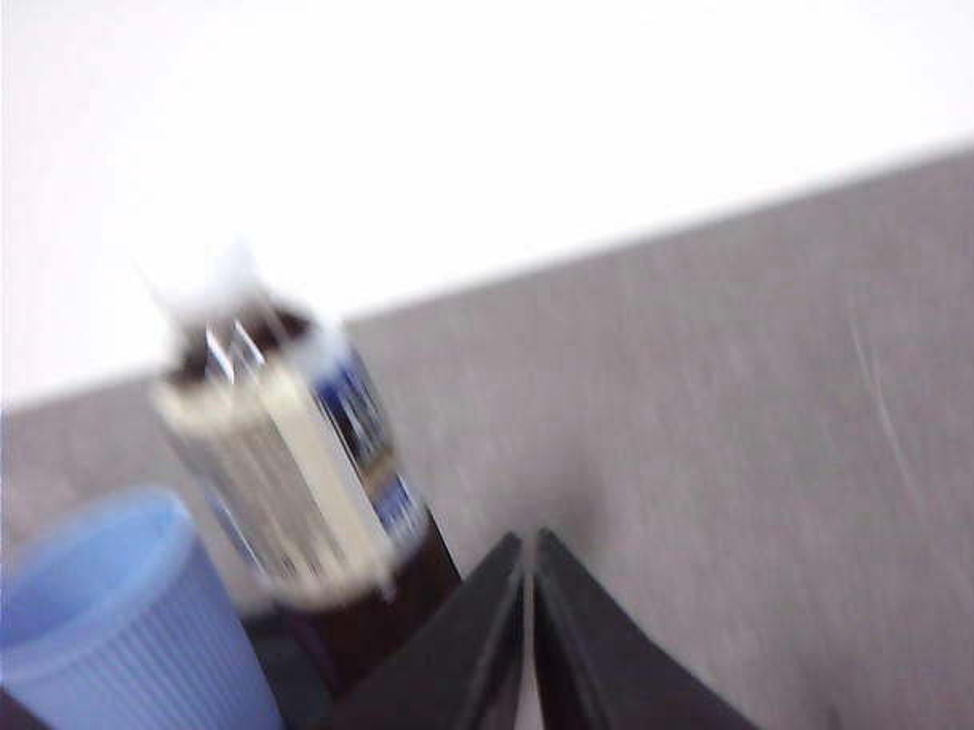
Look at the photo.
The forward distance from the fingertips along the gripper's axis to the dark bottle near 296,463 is 8.7 cm.
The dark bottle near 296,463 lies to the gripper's left.
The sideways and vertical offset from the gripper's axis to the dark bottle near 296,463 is 6.8 cm to the left and 2.8 cm down.
